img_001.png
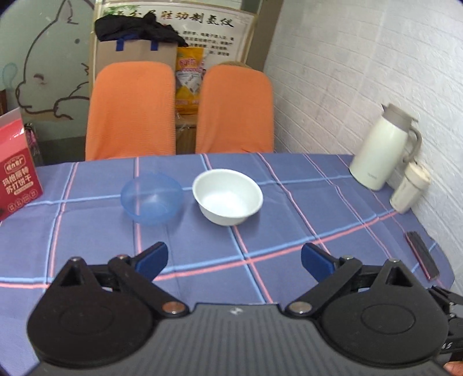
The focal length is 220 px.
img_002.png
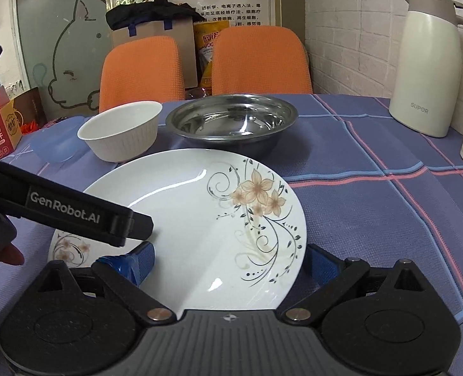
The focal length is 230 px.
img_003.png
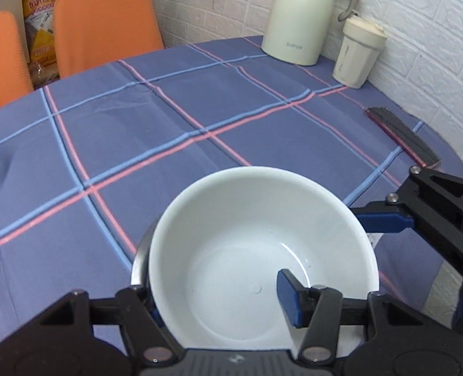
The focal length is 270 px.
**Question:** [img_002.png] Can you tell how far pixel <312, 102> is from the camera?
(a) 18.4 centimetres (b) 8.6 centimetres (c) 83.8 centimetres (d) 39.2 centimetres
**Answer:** d

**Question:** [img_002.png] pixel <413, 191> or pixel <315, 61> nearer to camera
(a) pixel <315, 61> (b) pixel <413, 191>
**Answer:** b

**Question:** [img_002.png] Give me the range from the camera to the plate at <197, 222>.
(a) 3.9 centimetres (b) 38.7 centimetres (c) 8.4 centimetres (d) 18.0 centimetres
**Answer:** d

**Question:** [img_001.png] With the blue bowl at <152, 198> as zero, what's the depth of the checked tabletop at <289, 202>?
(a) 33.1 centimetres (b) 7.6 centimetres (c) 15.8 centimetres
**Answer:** b

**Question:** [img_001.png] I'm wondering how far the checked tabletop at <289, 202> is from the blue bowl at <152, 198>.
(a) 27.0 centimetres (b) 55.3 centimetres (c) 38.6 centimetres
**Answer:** a

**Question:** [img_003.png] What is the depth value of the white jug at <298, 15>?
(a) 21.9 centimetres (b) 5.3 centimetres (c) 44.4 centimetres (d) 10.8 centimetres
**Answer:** c

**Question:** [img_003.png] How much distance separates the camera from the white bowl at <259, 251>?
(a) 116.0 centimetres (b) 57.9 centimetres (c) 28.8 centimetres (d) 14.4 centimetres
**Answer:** d

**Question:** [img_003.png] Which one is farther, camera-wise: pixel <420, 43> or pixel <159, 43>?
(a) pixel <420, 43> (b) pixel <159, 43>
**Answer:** b

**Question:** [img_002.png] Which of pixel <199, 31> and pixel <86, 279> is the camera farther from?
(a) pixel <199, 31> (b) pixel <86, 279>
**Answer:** a

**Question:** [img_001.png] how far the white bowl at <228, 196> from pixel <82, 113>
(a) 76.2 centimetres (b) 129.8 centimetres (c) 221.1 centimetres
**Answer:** b

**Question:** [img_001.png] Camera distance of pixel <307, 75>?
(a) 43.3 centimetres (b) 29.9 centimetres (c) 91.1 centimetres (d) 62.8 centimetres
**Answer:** c

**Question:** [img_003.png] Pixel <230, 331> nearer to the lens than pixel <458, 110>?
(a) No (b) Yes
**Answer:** b

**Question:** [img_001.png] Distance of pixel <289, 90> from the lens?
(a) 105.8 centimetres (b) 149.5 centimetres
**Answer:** a

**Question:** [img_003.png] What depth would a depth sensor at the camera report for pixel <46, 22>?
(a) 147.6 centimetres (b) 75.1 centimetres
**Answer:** b

